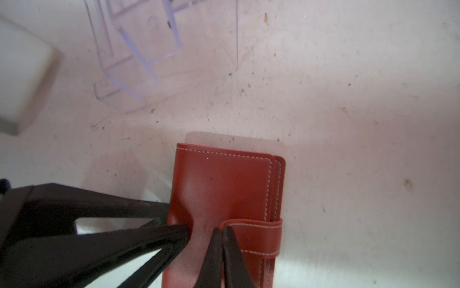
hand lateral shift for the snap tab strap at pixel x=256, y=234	right: 1.0 inches
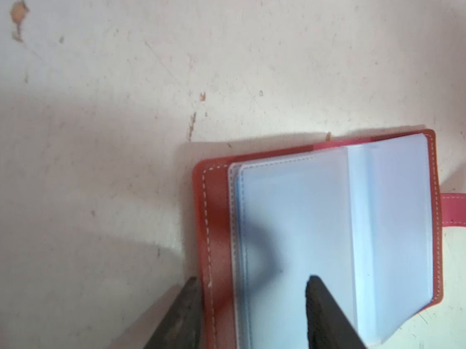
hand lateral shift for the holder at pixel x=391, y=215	right: 2.8 inches
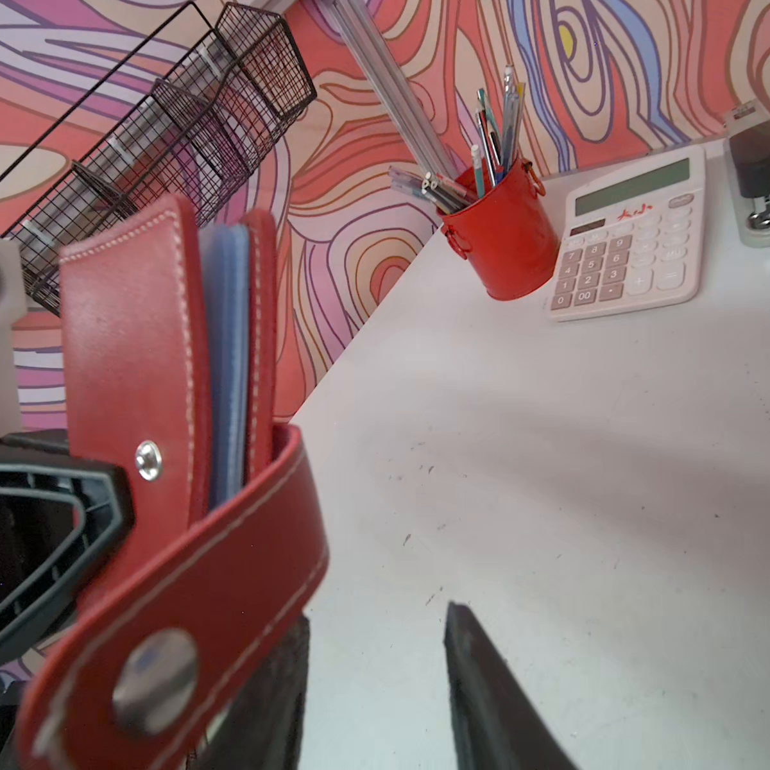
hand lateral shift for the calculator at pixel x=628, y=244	right: 9.2 inches
